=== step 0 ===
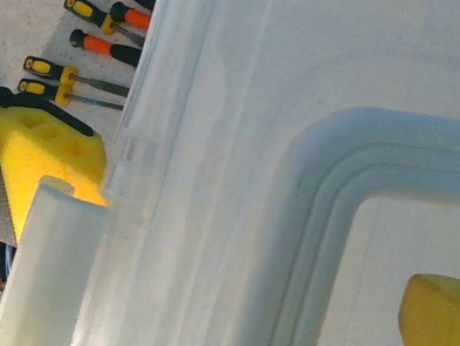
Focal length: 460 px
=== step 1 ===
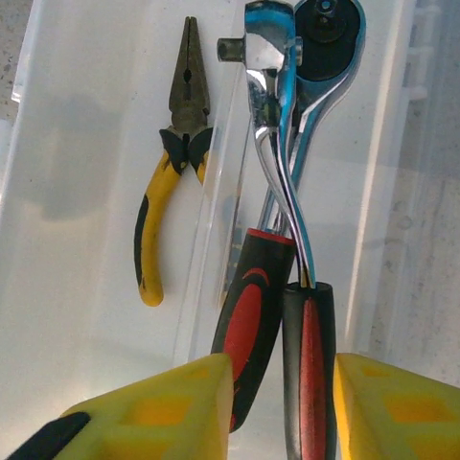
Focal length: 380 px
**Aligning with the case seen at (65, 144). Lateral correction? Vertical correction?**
For the TCP to aim directly at the case seen at (65, 144), the required in-plane correction is 4.0 inches to the left and 1.3 inches up.

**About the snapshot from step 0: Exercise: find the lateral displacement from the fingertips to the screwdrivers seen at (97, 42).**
The lateral move that lines the hand up with the screwdrivers seen at (97, 42) is 2.8 inches to the left.

